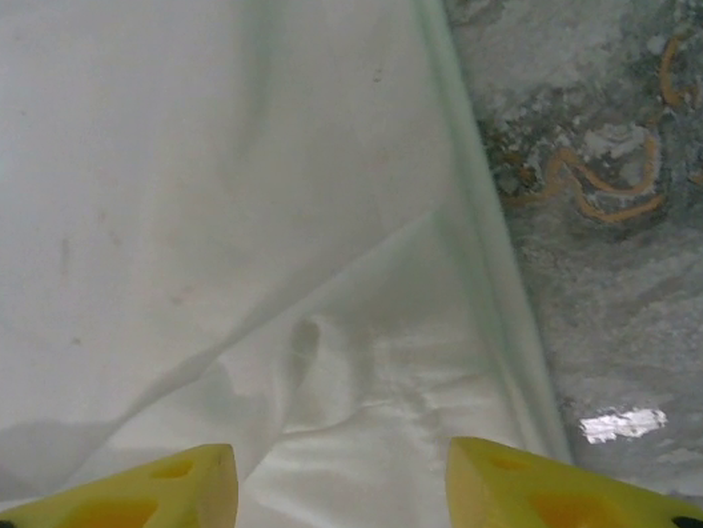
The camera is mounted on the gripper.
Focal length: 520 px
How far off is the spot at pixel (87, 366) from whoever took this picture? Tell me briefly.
The camera is separated from the spot at pixel (87, 366) by 15.1 cm.
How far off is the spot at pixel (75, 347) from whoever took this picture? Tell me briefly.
The camera is separated from the spot at pixel (75, 347) by 15.1 cm.
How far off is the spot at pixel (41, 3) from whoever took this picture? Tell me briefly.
The camera is separated from the spot at pixel (41, 3) by 13.0 cm.
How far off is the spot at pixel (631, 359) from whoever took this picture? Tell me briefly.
The camera is separated from the spot at pixel (631, 359) by 11.8 cm.
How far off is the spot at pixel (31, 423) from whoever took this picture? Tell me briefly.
The camera is separated from the spot at pixel (31, 423) by 16.0 cm.
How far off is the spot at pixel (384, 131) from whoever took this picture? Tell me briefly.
The camera is separated from the spot at pixel (384, 131) by 11.9 cm.
